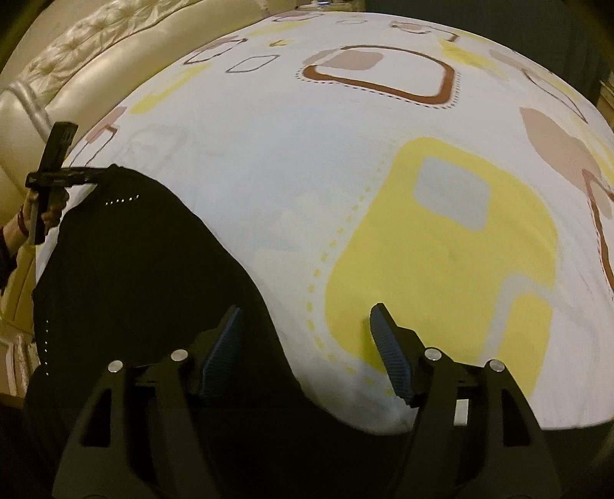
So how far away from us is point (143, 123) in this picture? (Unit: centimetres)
35.4cm
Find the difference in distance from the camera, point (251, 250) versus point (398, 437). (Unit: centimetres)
6.9cm
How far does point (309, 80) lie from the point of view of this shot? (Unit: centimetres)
27.1cm
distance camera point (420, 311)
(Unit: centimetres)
11.8cm
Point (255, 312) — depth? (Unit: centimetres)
13.3cm
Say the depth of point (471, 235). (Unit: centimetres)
13.1cm
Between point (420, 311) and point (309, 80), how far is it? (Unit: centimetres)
31.7cm
